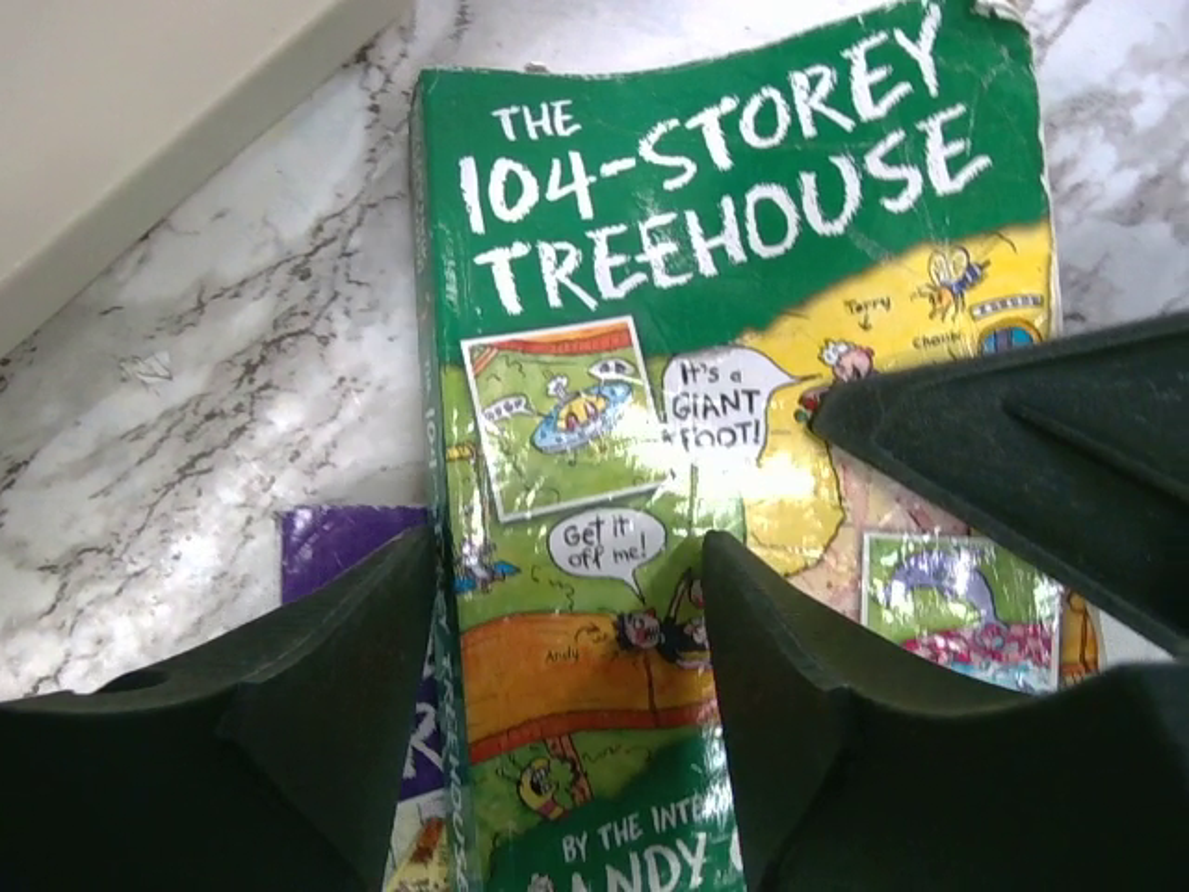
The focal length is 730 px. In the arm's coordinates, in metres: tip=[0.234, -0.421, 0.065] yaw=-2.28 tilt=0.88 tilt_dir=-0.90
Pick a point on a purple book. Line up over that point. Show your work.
Purple book: pixel (327, 539)
Going straight down, the gripper lands at: (567, 547)
Error right in the image ≈ -0.048 m
Error up in the image ≈ 0.001 m
Image right, in the arm's axes = (cos(yaw), sin(yaw)) = (cos(-2.28), sin(-2.28)) = (-0.651, -0.759)
Image up, in the arm's axes = (-sin(yaw), cos(yaw)) = (0.759, -0.651)
Move = error right × image right + error up × image up = -0.048 × (-0.651, -0.759) + 0.001 × (0.759, -0.651) = (0.032, 0.036) m
New position = tip + move = (0.234, -0.421) + (0.032, 0.036) = (0.266, -0.385) m
Length of the move = √(0.032² + 0.036²) = 0.048 m
Lined up before the move (within 0.02 m)? 0.048 ≥ 0.02, so no
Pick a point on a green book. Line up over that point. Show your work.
Green book: pixel (666, 255)
Going straight down, the gripper lands at: (567, 547)
Error right in the image ≈ 0.022 m
Error up in the image ≈ 0.061 m
Image right, in the arm's axes = (cos(yaw), sin(yaw)) = (cos(-2.28), sin(-2.28)) = (-0.651, -0.759)
Image up, in the arm's axes = (-sin(yaw), cos(yaw)) = (0.759, -0.651)
Move = error right × image right + error up × image up = 0.022 × (-0.651, -0.759) + 0.061 × (0.759, -0.651) = (0.032, -0.056) m
New position = tip + move = (0.234, -0.421) + (0.032, -0.056) = (0.266, -0.477) m
Length of the move = √(0.032² + (-0.056)²) = 0.064 m
Lined up before the move (within 0.02 m)? 0.064 ≥ 0.02, so no
